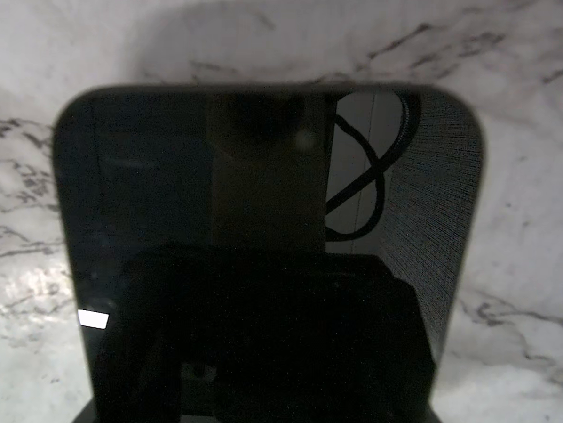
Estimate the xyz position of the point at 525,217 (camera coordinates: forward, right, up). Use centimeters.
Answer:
(8.5, 5.8, -0.1)

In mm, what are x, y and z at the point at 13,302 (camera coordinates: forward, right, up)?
(77, -74, -24)

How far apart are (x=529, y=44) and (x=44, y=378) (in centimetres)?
14.6

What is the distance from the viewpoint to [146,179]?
0.070 metres

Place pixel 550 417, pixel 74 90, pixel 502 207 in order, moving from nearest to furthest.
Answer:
pixel 74 90 → pixel 502 207 → pixel 550 417

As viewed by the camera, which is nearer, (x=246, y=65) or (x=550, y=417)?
(x=246, y=65)

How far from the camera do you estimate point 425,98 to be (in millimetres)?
72

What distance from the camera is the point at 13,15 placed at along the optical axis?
0.055 meters

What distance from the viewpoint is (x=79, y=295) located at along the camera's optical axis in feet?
0.257

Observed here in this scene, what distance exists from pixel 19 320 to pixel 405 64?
0.114 m

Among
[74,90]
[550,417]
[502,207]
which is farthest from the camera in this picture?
[550,417]

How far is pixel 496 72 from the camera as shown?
0.235ft

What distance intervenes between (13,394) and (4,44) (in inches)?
3.78

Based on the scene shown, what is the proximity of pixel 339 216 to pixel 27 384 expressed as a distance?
0.105 m

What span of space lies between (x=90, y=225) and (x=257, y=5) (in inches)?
2.34

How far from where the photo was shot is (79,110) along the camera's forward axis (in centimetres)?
6.2

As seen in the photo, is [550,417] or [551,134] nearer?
[551,134]

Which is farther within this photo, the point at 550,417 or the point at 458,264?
the point at 550,417

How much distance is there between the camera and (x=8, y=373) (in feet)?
0.279

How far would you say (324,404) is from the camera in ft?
0.231

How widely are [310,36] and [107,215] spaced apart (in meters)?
0.059

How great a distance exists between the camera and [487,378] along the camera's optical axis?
104 millimetres

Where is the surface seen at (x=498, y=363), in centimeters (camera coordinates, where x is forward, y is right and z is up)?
(10.2, 6.3, -4.2)
